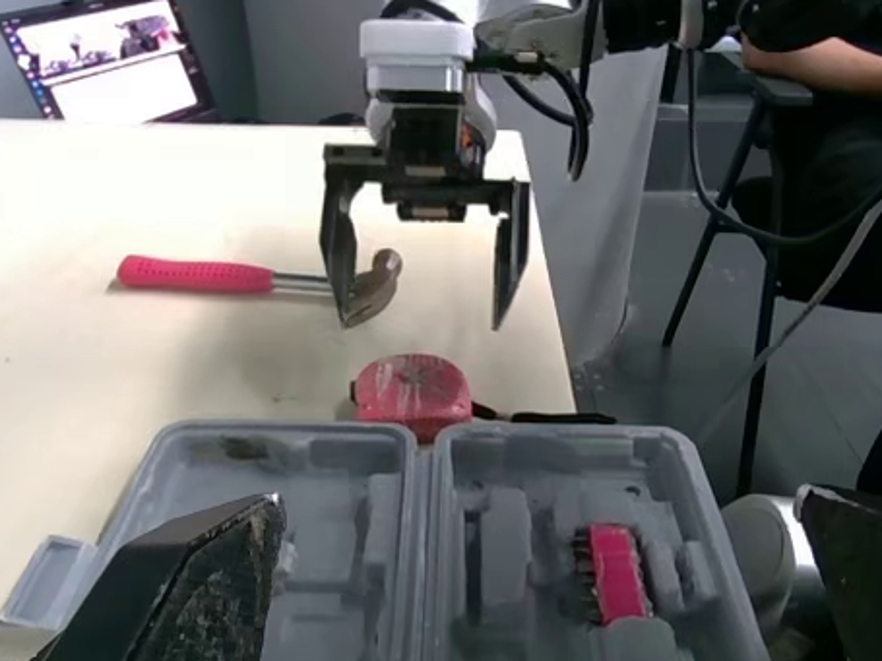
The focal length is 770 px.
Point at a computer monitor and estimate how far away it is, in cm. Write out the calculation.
Pixel: (107, 57)
Endpoints: (26, 80), (192, 50)
Apparent size = sqrt((192 - 26)^2 + (80 - 50)^2) = 169 px
Physical size: about 23.3 cm
Depth = focal length * physical size / apparent size = 770 * 23.3 / 169 = 106.2 cm
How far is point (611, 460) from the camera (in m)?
0.35
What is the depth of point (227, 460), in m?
0.35
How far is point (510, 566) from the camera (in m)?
0.29
